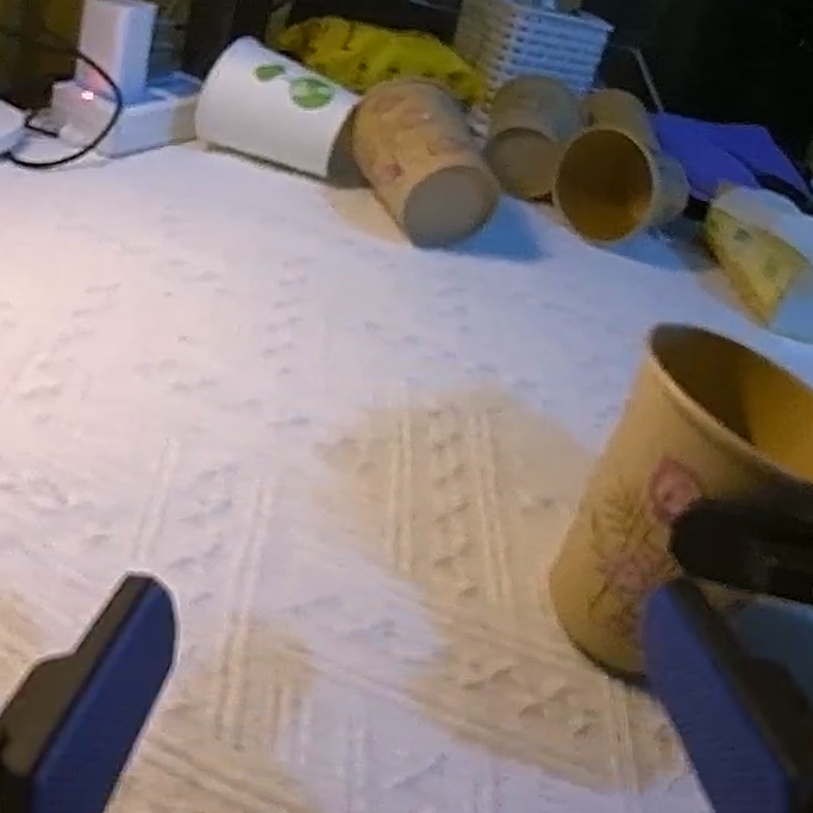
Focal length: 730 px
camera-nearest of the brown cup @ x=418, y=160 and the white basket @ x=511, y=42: brown cup
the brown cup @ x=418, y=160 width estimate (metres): 0.058
